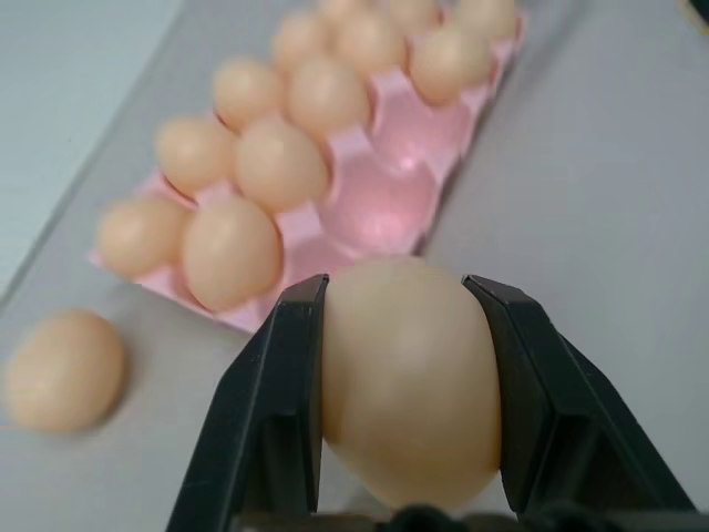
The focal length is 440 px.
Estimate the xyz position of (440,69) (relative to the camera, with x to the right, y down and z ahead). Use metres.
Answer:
(0.038, -0.089, 0.193)

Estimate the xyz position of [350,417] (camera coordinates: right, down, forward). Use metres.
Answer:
(-0.001, 0.027, 0.078)

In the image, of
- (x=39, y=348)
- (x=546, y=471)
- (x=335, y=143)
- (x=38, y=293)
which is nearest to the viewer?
(x=546, y=471)

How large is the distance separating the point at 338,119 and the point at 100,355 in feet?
0.45

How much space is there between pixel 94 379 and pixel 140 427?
0.03 metres

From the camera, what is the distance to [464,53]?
7.66 inches

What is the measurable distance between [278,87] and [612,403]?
204 millimetres

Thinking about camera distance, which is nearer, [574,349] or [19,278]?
[574,349]

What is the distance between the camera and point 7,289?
0.732 feet

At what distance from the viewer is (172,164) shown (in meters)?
0.19

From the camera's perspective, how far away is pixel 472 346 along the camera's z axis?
0.08 metres

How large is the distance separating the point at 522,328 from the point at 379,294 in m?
0.03

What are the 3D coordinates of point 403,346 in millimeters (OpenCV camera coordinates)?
(9, 14, 77)

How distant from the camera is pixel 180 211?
7.24 inches

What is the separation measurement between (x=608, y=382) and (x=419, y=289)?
3.5 cm

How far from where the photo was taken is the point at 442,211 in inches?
8.01

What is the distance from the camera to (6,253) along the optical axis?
240 mm

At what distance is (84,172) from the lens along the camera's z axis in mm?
273

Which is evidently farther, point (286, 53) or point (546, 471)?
point (286, 53)

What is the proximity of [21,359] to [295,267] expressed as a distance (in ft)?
0.34

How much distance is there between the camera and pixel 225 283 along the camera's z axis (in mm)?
156

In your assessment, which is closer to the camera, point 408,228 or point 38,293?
point 408,228

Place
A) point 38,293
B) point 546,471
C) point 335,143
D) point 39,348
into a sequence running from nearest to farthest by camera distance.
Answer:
1. point 546,471
2. point 39,348
3. point 335,143
4. point 38,293
